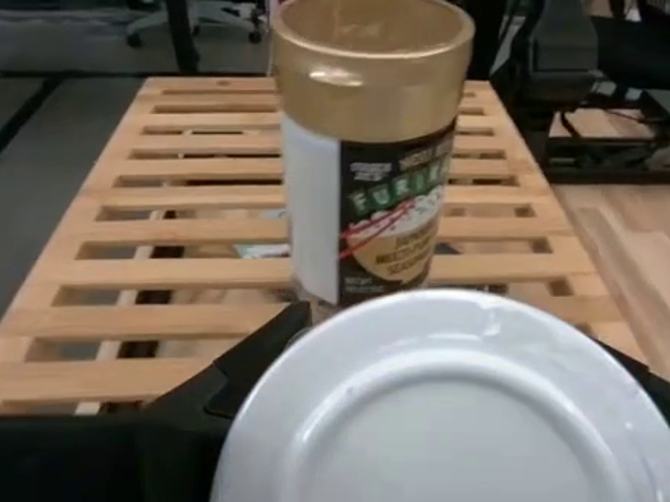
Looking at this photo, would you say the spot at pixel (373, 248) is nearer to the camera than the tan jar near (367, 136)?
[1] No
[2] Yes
1
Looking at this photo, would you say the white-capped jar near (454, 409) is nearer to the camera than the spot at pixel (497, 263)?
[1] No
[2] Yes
2
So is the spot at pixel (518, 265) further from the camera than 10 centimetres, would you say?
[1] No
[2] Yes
2
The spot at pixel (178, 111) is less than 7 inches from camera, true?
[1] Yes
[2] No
2
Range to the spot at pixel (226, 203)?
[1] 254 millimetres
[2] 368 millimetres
1
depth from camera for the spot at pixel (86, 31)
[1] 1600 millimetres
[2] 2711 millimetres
2
